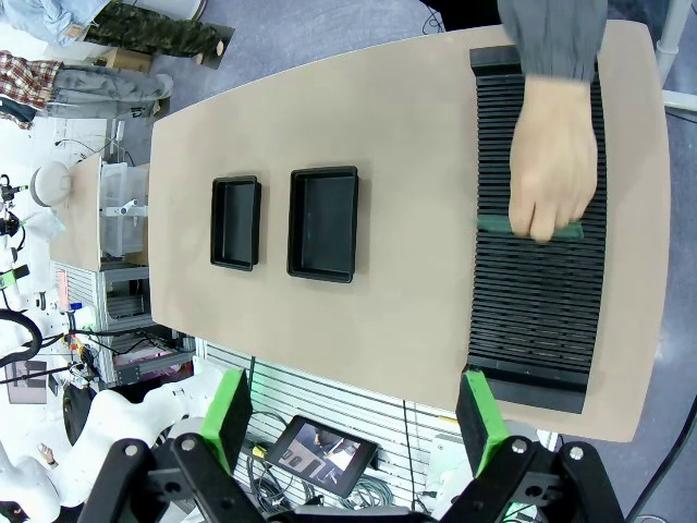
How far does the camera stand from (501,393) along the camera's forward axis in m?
0.489

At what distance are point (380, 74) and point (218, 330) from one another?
65.8 cm

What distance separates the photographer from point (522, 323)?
0.488m

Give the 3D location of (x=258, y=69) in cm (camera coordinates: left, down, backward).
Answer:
(50.0, -113.0, -193.5)

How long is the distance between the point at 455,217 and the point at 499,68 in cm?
22.7

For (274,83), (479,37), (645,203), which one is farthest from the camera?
(274,83)

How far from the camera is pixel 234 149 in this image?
80.3cm

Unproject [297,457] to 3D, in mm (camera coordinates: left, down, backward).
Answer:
(119, 435, -842)

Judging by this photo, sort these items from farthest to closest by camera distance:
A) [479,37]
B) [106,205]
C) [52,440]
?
[52,440], [106,205], [479,37]

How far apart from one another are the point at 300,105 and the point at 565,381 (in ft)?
2.133

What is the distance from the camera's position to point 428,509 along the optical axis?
726 millimetres

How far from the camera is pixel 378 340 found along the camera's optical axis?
0.642 metres

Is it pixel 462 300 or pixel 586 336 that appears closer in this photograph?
pixel 586 336

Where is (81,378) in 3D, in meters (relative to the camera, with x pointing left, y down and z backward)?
(1.542, 0.615, -1.821)

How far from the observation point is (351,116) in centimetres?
63.5

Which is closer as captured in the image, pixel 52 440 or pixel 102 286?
pixel 102 286

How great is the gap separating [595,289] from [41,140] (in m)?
3.865

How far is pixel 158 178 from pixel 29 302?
2.056 meters

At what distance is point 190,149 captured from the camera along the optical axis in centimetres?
90.0

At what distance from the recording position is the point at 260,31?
190.8 centimetres

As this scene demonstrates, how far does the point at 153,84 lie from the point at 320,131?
2.484 metres

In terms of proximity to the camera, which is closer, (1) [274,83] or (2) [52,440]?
(1) [274,83]

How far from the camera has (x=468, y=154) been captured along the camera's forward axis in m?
0.531
